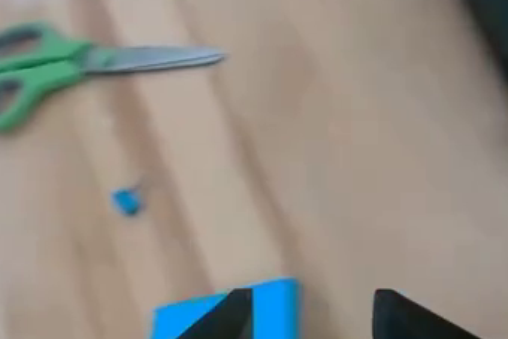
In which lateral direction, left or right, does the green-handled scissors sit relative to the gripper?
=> left
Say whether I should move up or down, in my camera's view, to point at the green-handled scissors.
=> up
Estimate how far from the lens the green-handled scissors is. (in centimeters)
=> 30.9 centimeters
